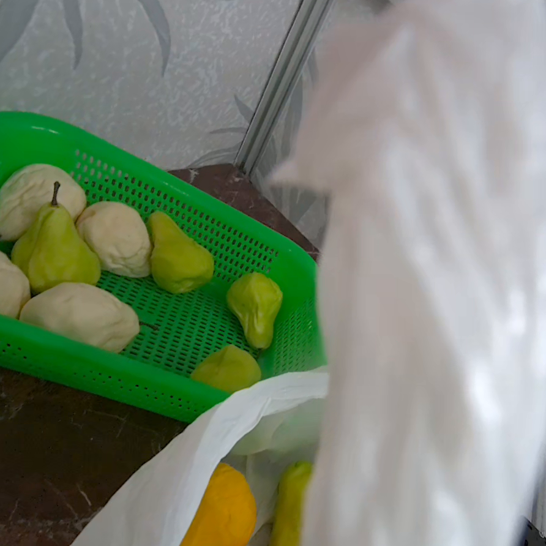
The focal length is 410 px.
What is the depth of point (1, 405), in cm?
33.9
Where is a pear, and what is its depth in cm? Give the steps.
Position in the image: (180, 258)
Edges: (153, 278), (189, 238)
Size in the image = sqrt((189 - 153)^2 + (278 - 238)^2) = 54 px
Real size: about 5.9 cm
Depth = focal length * real size / size in the image = 410 * 5.9 / 54 = 44.8 cm
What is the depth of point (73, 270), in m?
0.39
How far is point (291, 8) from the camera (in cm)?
67.0
